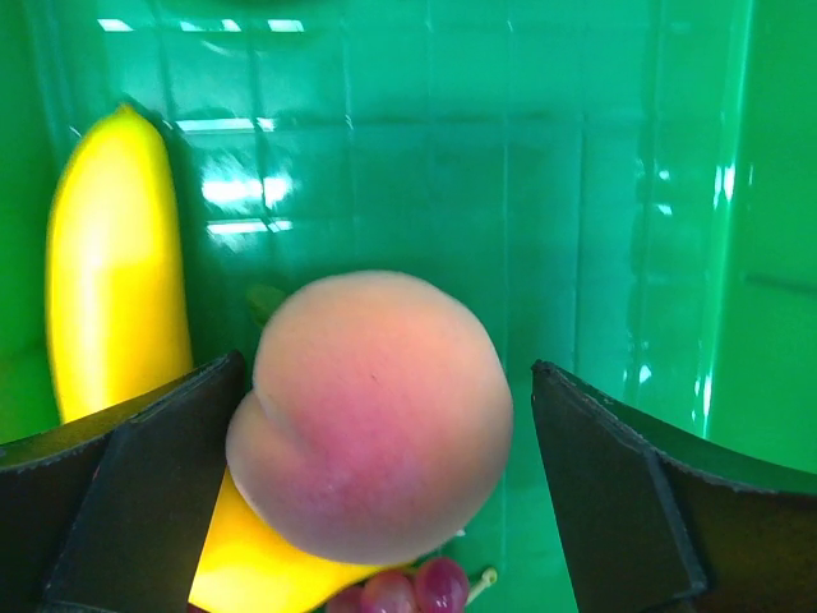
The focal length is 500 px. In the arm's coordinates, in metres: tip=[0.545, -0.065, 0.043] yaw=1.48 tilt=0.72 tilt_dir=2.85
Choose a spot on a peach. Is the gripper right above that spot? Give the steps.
Peach: pixel (370, 415)
Spot straight below the gripper: (386, 369)
Error right in the picture ≈ -0.008 m
Error up in the picture ≈ -0.001 m
Picture right, in the arm's axes = (cos(yaw), sin(yaw)) = (cos(1.48), sin(1.48)) = (0.091, 0.996)
Picture up, in the arm's axes = (-sin(yaw), cos(yaw)) = (-0.996, 0.091)
Move = error right × picture right + error up × picture up = -0.008 × (0.091, 0.996) + (-0.001) × (-0.996, 0.091) = (0.000, -0.008) m
Target = tip + move = (0.545, -0.065) + (0.000, -0.008) = (0.545, -0.073) m
Length of the move = √(0.000² + (-0.008)²) = 0.008 m
Lined up (within 0.02 m)? 0.008 < 0.02, so yes
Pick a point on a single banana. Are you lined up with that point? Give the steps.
Single banana: pixel (109, 254)
Spot straight below the gripper: (386, 369)
Error right in the picture ≈ -0.069 m
Error up in the picture ≈ 0.035 m
Picture right, in the arm's axes = (cos(yaw), sin(yaw)) = (cos(1.48), sin(1.48)) = (0.091, 0.996)
Picture up, in the arm's axes = (-sin(yaw), cos(yaw)) = (-0.996, 0.091)
Move = error right × picture right + error up × picture up = -0.069 × (0.091, 0.996) + 0.035 × (-0.996, 0.091) = (-0.041, -0.066) m
Target = tip + move = (0.545, -0.065) + (-0.041, -0.066) = (0.504, -0.131) m
Length of the move = √((-0.041)² + (-0.066)²) = 0.078 m
Lined up (within 0.02 m)? 0.078 ≥ 0.02, so no
